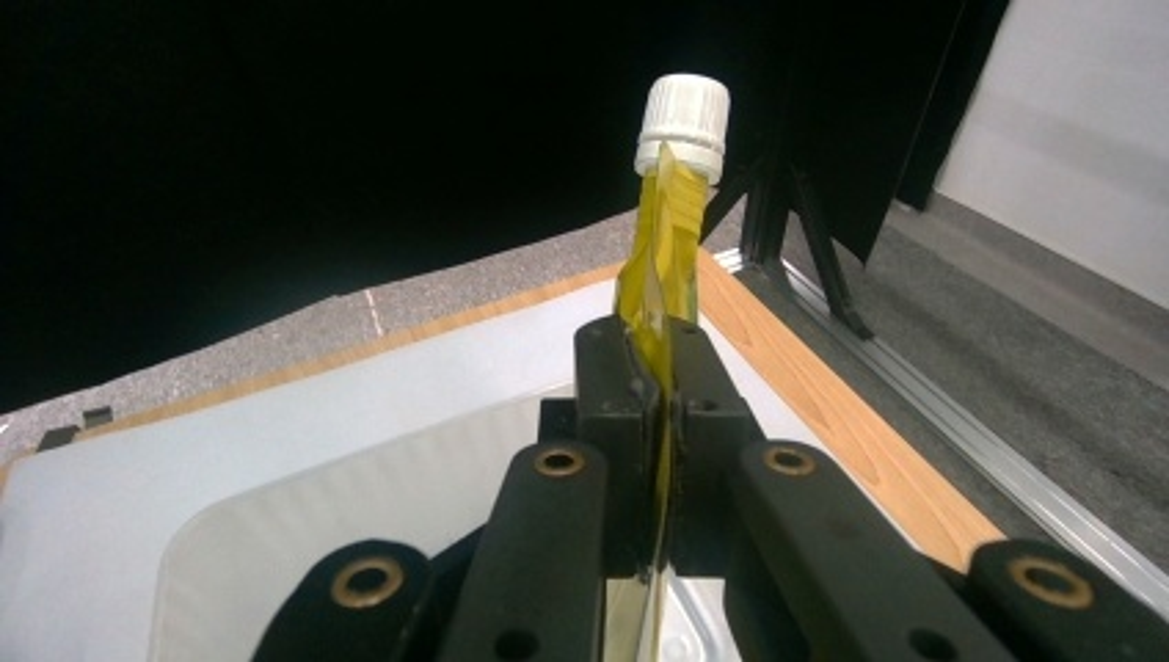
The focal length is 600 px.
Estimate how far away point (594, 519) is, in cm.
6.1
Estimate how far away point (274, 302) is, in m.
1.288
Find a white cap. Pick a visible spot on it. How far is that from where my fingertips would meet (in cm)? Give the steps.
Where the fingertips would meet: pixel (630, 365), depth ≈ 11.2 cm
White cap: pixel (687, 106), depth ≈ 12.5 cm
Forward = object depth - fingertip depth = 12.5 - 11.2 = 1.3 cm
Right of the fingertips ≈ 1.3 cm
Down from the fingertips ≈ -5.3 cm
Total distance = sqrt(forward^2 + right^2 + down^2) = sqrt(1.3^2 + 1.3^2 + (-5.3)^2) = 5.6 cm
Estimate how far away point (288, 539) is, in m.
0.300
